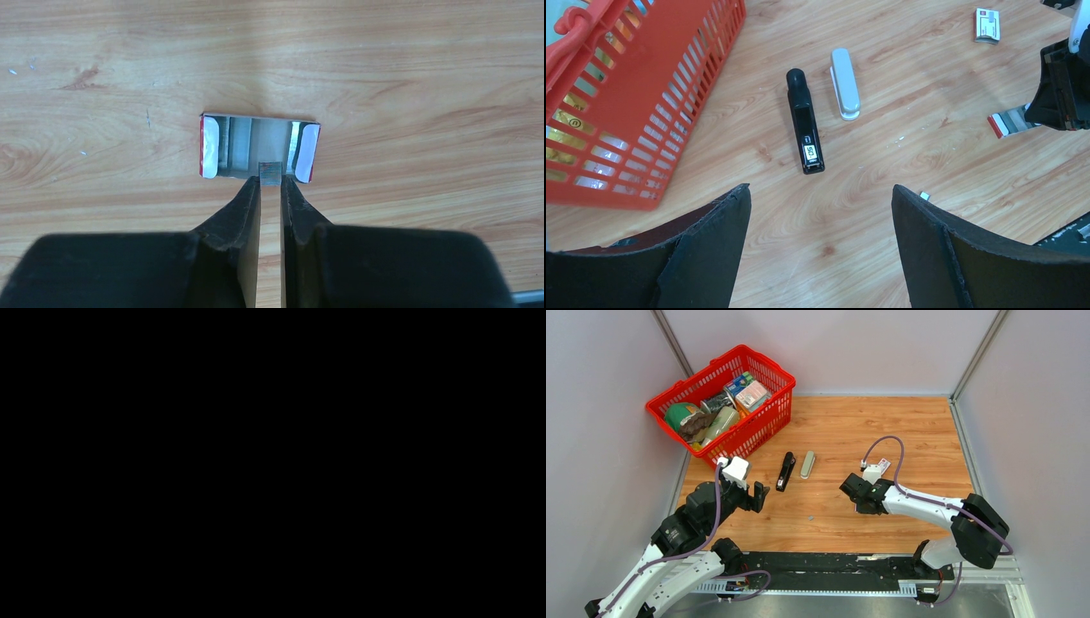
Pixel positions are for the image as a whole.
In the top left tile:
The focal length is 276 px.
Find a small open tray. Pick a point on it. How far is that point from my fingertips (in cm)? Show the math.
Where the fingertips would meet: at (258, 186), depth ~ 14.9 cm
Small open tray: at (209, 143), depth ~ 15.9 cm
Forward = object depth - fingertip depth = 15.9 - 14.9 = 1.0 cm
Right of the fingertips ~ -2.9 cm
Down from the fingertips ~ -2.3 cm
Distance = sqrt(forward**2 + right**2 + down**2) = sqrt(1.0**2 + (-2.9)**2 + (-2.3)**2) = 3.8 cm
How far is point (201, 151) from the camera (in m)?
0.16
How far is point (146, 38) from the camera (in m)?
0.15
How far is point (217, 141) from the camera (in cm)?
15.9
